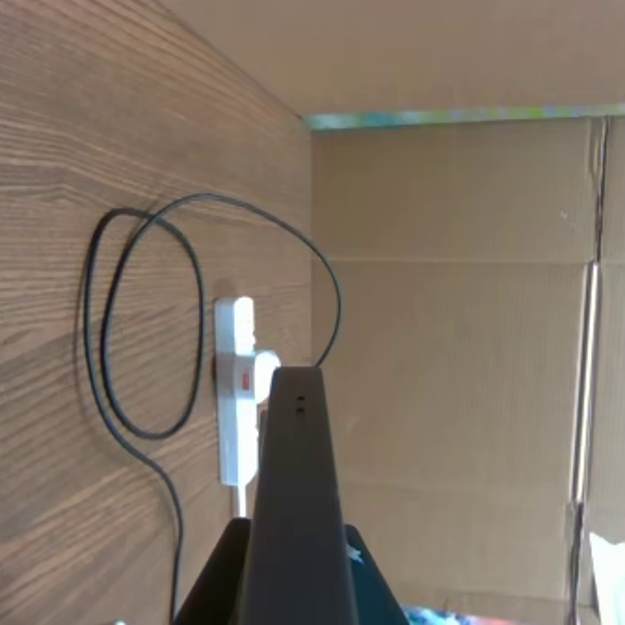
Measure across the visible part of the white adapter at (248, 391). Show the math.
Actual size ≈ 20.2 cm
Endpoints: (245, 297), (251, 478)
Size in pixels = √((251 - 245)² + (478 - 297)²) = 181 px
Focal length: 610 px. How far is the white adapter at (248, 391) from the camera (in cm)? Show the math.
Depth = focal length × actual size / size in pixels = 610 × 20.2 / 181 = 68.1 cm
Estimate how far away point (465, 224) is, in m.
0.935
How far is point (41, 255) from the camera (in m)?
0.377
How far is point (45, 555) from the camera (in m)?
0.389
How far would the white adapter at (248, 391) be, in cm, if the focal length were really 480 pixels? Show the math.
Depth = focal length × actual size / size in pixels = 480 × 20.2 / 181 = 53.6 cm
